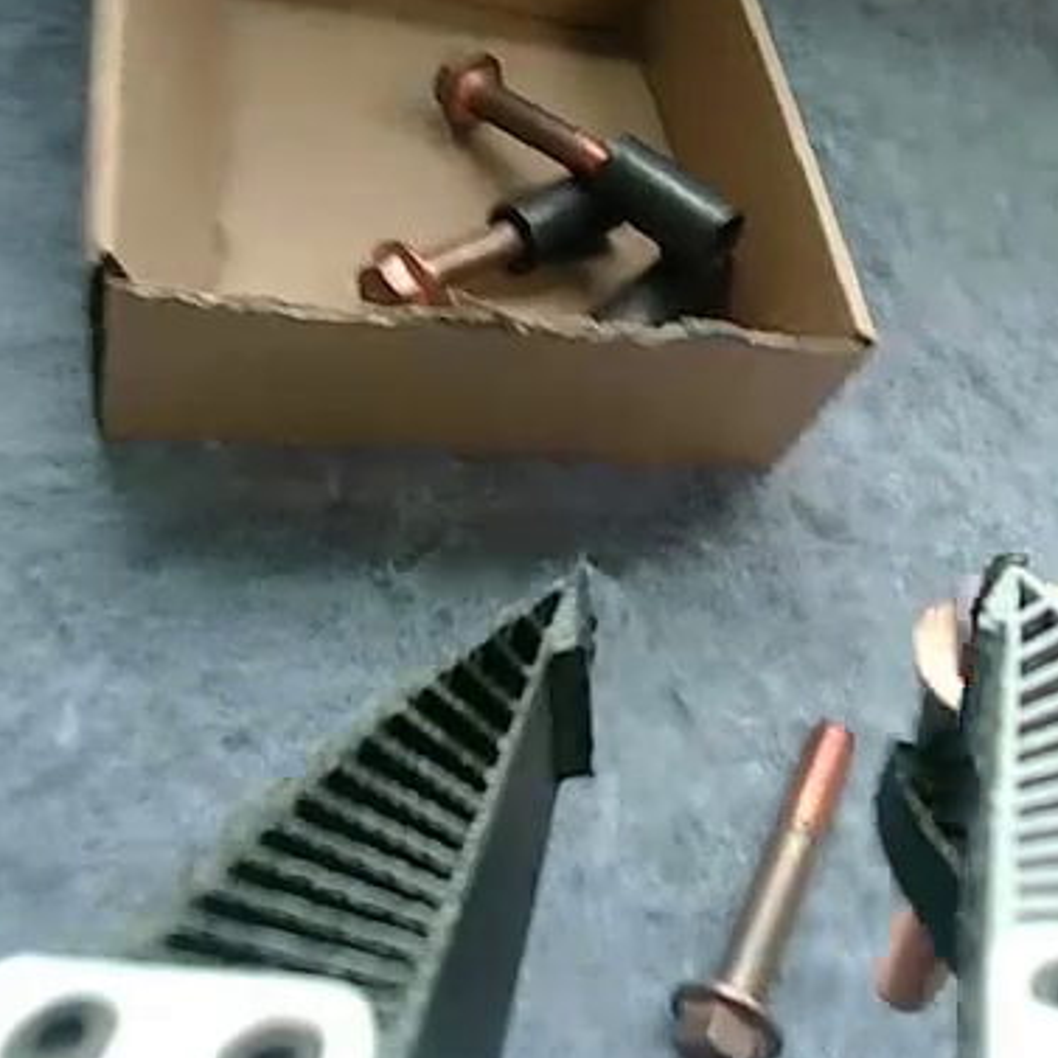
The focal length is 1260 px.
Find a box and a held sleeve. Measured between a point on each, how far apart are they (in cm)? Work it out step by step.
Box: pixel (470, 377), depth ~ 24.8 cm
Held sleeve: pixel (916, 812), depth ~ 13.8 cm
Offset in the image plane ~ 8.3 cm
Depth offset = 24.8 - 13.8 = 11.0 cm
Straight-line distance = sqrt(offset in the image plane**2 + depth offset**2) = sqrt(8.3**2 + 11.0**2) = 13.8 cm
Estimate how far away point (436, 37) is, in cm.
34.3
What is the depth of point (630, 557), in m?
0.276
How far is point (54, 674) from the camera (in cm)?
21.9
